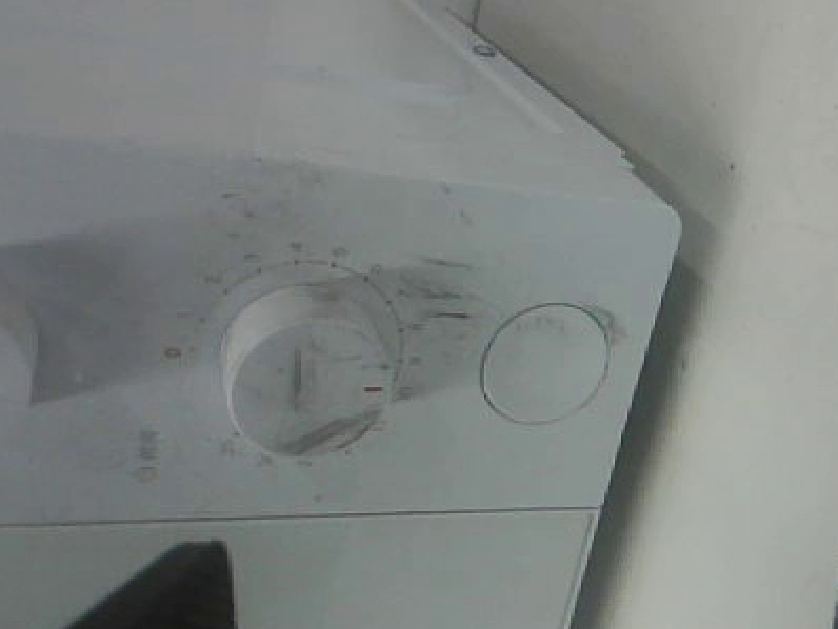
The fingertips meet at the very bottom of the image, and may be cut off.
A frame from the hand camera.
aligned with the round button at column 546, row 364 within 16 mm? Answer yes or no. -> no
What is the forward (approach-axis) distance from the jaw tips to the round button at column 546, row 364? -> 150 mm
